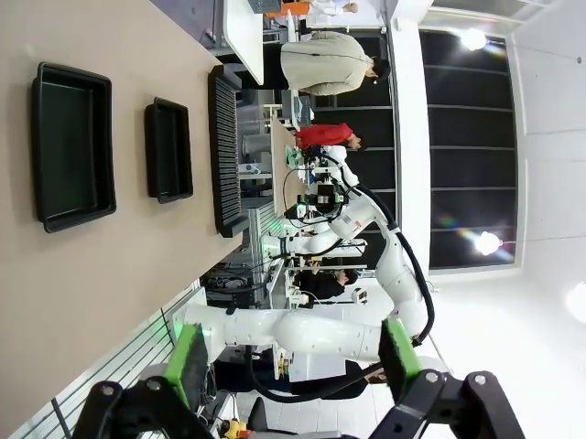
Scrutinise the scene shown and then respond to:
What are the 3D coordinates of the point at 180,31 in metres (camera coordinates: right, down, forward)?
(-0.256, -0.438, 0.633)

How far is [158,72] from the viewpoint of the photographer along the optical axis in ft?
1.856

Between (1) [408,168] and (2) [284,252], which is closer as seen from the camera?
(2) [284,252]

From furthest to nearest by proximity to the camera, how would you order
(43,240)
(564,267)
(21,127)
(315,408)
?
(564,267)
(315,408)
(43,240)
(21,127)

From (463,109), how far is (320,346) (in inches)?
203.63

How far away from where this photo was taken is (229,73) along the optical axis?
0.871 m

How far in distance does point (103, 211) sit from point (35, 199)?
4.24 inches

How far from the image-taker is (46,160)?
30.6 cm

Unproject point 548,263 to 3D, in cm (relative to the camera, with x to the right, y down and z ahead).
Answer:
(391.0, 61.3, 397.7)

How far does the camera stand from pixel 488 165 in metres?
4.825

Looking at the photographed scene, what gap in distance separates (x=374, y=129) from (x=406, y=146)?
1.917ft

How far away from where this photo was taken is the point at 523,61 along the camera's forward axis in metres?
3.951

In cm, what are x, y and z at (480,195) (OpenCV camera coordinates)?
(315.4, -48.5, 495.5)

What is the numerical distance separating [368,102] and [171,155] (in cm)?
492.1

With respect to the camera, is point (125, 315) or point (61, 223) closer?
point (61, 223)

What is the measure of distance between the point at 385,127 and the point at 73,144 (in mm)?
5207

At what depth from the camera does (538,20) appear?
3196 millimetres

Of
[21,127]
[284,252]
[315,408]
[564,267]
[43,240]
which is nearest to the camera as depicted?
[21,127]

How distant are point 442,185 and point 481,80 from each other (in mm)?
1955

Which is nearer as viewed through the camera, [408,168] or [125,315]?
[125,315]

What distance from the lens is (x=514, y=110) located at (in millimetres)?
4496

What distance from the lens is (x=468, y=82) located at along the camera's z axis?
456.1 cm

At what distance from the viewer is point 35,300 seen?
0.932 feet
